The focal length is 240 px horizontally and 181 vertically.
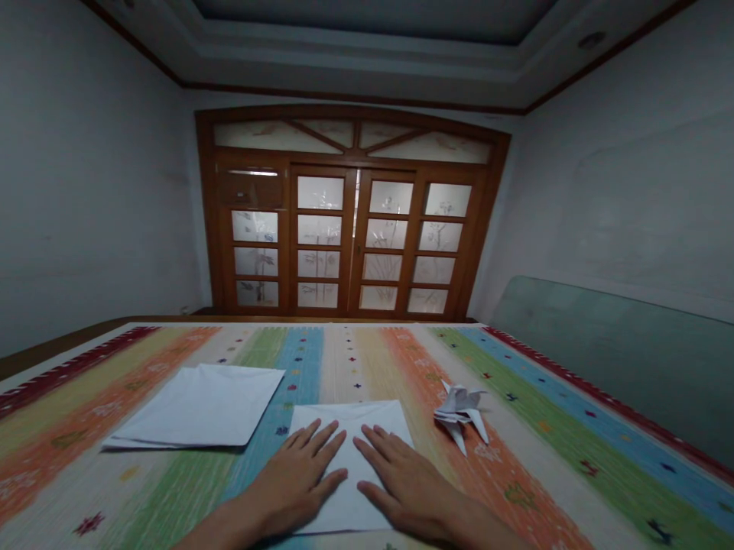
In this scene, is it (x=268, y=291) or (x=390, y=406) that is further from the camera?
(x=268, y=291)

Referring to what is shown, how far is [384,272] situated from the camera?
2482 mm

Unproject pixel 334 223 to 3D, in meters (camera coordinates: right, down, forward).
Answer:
(-0.308, -0.636, 2.217)

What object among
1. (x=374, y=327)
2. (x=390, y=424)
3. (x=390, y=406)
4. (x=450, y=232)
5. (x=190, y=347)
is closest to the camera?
(x=390, y=424)

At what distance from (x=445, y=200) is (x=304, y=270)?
5.389ft

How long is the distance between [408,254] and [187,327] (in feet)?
6.524

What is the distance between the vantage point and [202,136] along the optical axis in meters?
1.887

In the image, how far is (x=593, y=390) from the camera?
0.633 meters

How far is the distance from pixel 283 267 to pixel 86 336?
5.490 feet

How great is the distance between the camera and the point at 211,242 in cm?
227.5

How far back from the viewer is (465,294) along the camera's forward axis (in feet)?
8.633

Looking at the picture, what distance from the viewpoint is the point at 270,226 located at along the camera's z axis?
7.717 feet

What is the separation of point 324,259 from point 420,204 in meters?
1.138

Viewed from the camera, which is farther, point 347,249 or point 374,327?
point 347,249

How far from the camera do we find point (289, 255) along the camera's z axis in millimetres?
2314

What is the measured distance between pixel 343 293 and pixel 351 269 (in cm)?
35.6

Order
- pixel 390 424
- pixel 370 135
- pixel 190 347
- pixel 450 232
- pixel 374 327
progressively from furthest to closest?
pixel 450 232 → pixel 370 135 → pixel 374 327 → pixel 190 347 → pixel 390 424

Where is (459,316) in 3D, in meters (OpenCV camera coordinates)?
(1.064, 0.635, 2.784)

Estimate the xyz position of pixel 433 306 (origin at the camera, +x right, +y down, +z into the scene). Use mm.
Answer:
(745, 480, 2720)

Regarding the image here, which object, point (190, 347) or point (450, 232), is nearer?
point (190, 347)

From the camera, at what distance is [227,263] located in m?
2.339

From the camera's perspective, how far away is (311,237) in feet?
7.229

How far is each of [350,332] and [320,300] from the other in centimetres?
176.4
